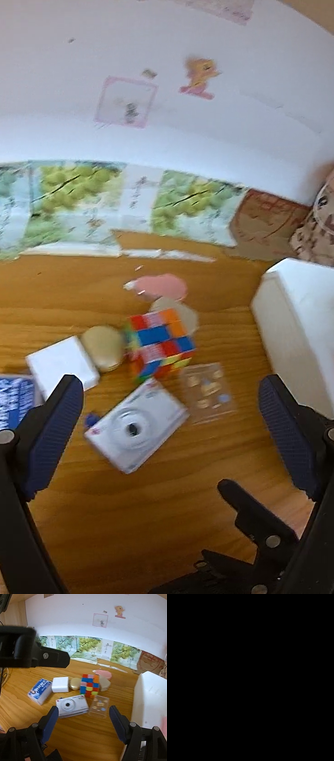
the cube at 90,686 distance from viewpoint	0.250 meters
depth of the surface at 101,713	0.214 meters
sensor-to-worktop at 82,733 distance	0.200 meters
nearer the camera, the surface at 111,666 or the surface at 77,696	The surface at 77,696
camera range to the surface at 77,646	0.501 meters
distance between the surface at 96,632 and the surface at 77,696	0.336 meters
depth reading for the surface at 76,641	0.485 meters
